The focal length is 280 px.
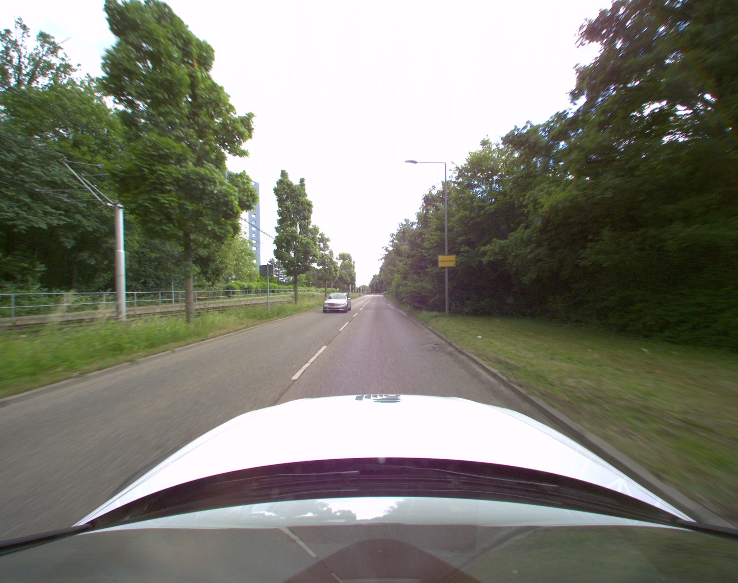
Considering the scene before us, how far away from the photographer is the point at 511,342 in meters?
6.95

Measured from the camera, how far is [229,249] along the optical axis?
35.0 metres

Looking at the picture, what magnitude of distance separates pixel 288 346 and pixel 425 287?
10.1 meters

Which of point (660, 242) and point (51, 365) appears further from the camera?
point (660, 242)

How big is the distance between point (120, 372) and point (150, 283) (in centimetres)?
2371

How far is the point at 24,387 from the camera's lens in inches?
165

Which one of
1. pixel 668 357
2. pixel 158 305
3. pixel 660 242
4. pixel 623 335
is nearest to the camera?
pixel 668 357

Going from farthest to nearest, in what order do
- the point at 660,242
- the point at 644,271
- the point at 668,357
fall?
the point at 644,271 → the point at 660,242 → the point at 668,357

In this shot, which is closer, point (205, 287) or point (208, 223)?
point (208, 223)

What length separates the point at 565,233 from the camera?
9509 mm

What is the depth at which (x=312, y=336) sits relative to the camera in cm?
943

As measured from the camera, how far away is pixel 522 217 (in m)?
12.6

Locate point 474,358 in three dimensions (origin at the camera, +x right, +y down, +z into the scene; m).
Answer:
(2.13, 1.45, 5.90)

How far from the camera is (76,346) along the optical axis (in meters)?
5.50

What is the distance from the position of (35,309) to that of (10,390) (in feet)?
58.5

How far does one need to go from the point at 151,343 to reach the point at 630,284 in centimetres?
1371

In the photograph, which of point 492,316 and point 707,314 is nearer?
point 707,314

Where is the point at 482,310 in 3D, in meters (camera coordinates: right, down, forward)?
(5.79, 1.07, 14.76)

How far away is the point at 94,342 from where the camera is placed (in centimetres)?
602

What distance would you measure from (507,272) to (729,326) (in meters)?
7.30

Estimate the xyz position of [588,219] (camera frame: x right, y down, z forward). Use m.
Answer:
(7.39, -2.40, 9.50)

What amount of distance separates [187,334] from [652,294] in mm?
13318

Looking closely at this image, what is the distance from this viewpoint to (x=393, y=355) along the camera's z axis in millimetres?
6491
